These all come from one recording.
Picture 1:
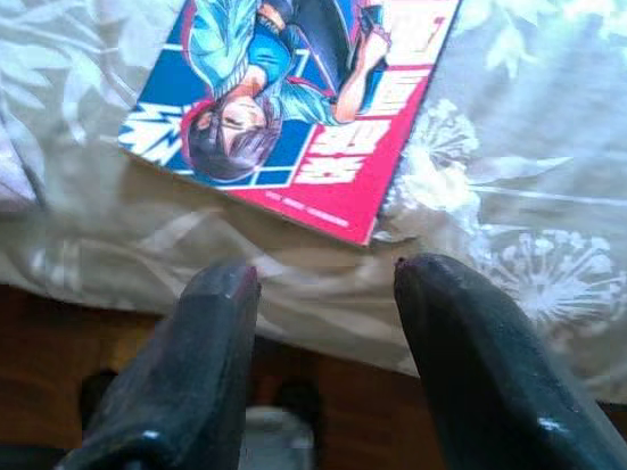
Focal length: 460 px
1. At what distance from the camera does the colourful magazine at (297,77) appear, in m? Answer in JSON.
{"answer_m": 0.260}
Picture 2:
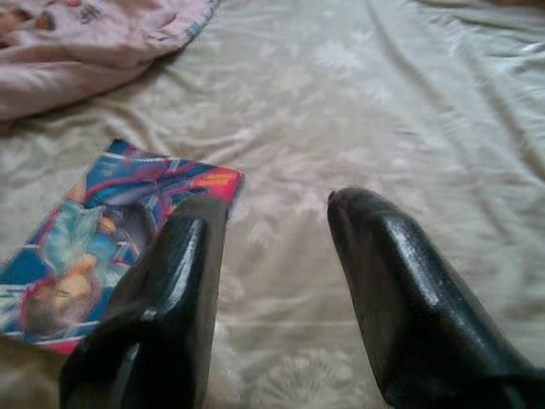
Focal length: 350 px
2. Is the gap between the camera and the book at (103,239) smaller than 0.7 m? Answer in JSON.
{"answer": true}
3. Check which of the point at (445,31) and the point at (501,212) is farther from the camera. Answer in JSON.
{"answer": "point at (445,31)"}
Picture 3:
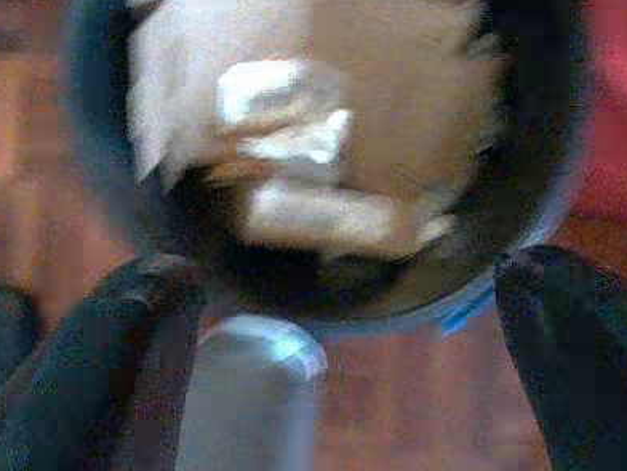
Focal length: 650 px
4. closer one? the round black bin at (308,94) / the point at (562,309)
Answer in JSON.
{"answer": "point at (562,309)"}
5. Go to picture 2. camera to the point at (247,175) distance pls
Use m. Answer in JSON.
{"answer_m": 0.371}
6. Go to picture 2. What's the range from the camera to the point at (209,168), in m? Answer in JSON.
{"answer_m": 0.365}
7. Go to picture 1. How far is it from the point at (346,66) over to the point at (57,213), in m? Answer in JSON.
{"answer_m": 0.191}
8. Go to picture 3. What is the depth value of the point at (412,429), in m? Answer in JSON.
{"answer_m": 0.637}
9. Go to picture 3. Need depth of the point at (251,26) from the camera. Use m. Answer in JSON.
{"answer_m": 0.432}
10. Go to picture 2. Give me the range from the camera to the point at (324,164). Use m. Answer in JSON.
{"answer_m": 0.394}
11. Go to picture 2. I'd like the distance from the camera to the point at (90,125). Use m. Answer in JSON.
{"answer_m": 0.407}
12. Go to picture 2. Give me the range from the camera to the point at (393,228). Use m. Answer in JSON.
{"answer_m": 0.068}
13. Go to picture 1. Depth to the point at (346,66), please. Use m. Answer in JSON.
{"answer_m": 0.262}
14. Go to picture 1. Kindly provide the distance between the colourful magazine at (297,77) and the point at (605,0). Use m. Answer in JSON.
{"answer_m": 0.196}
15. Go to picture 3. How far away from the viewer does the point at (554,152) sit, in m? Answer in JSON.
{"answer_m": 0.352}
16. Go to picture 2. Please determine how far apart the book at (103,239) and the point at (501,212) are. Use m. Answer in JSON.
{"answer_m": 0.397}
